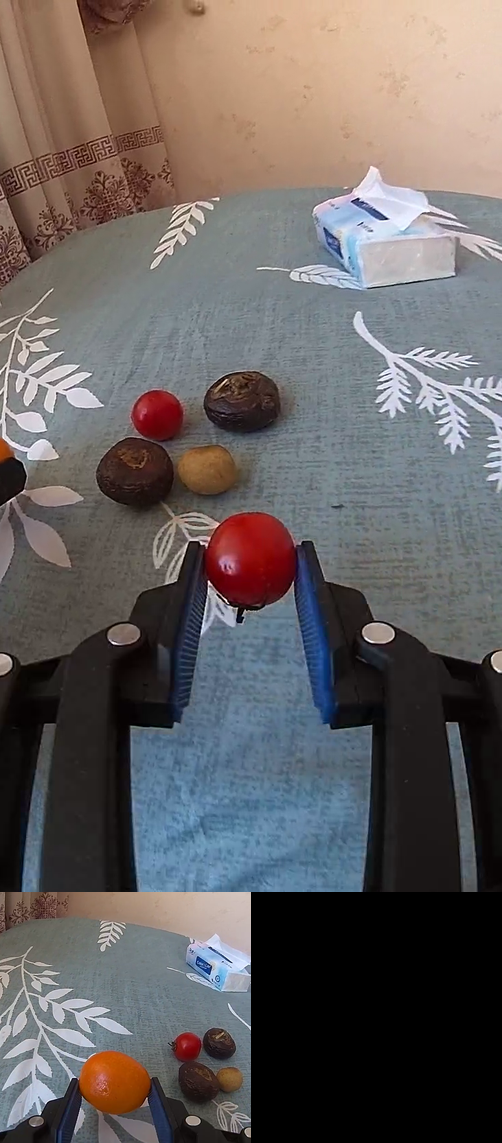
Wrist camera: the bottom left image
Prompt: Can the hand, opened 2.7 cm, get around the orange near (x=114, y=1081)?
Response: no

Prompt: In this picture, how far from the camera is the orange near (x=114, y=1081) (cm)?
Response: approx. 10.2 cm

